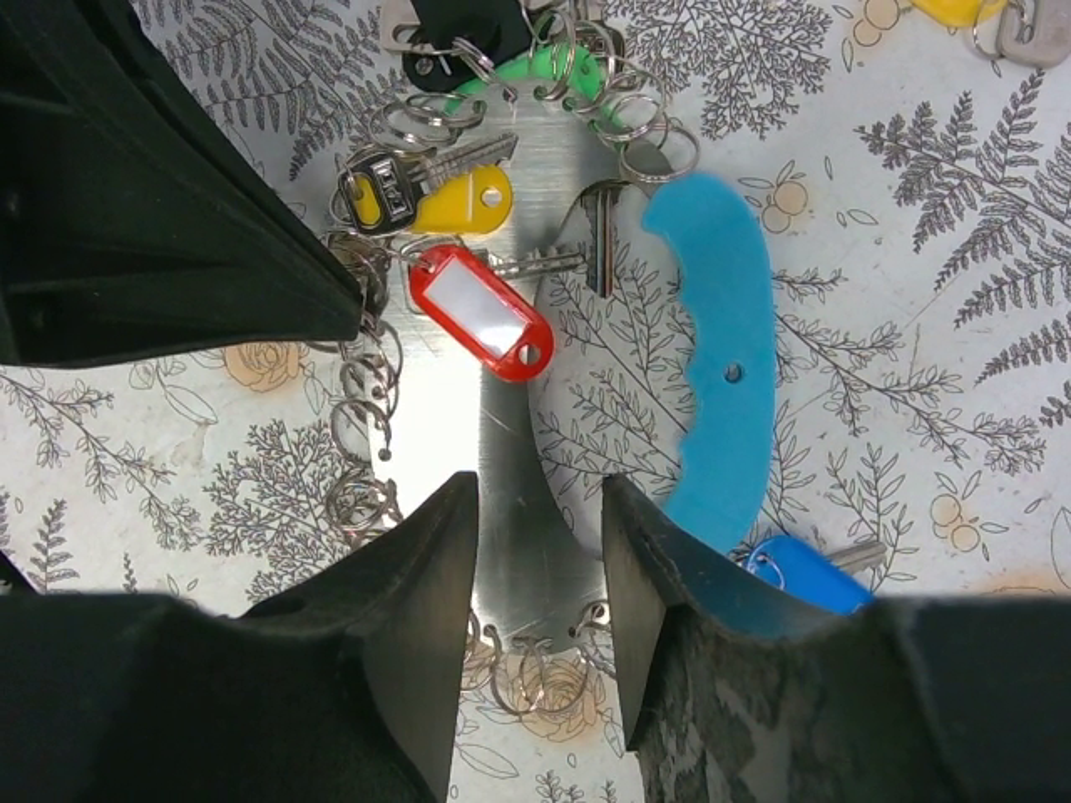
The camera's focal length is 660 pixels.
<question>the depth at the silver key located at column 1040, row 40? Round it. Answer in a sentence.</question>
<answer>The camera sees the silver key located at column 1040, row 40 at a depth of 19 cm.</answer>
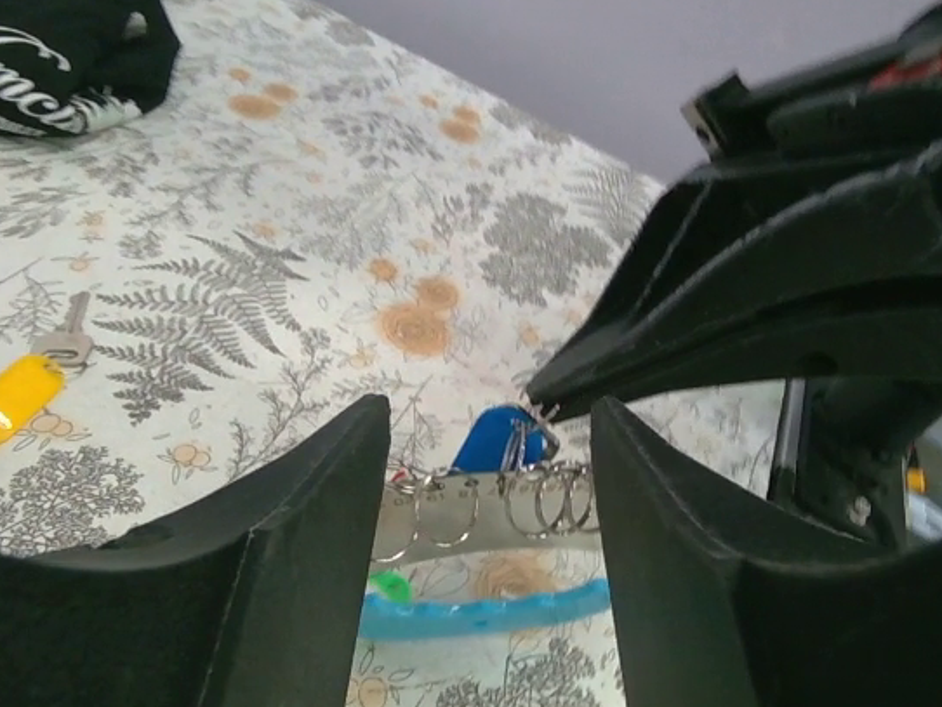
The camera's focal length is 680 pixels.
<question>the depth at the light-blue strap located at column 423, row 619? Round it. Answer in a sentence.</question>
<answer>The camera sees the light-blue strap located at column 423, row 619 at a depth of 25 cm.</answer>
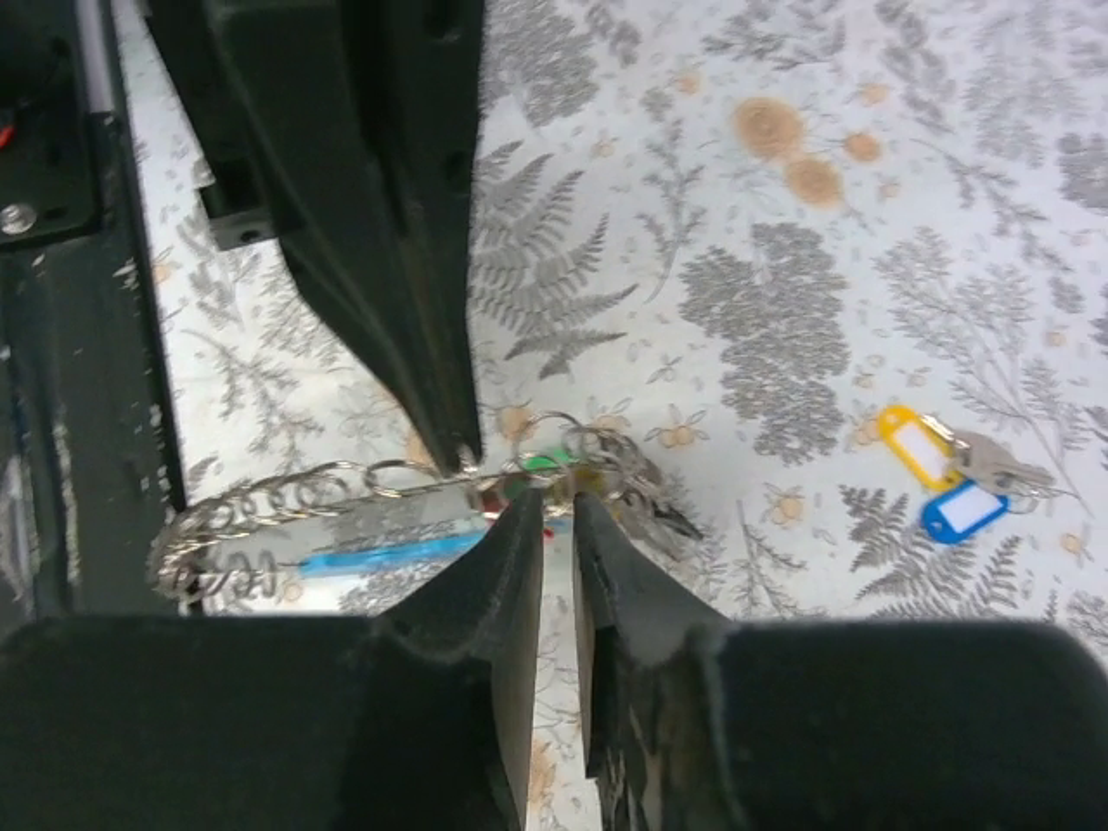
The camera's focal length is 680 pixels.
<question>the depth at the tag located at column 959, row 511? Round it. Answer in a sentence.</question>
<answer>The camera sees the tag located at column 959, row 511 at a depth of 32 cm.</answer>
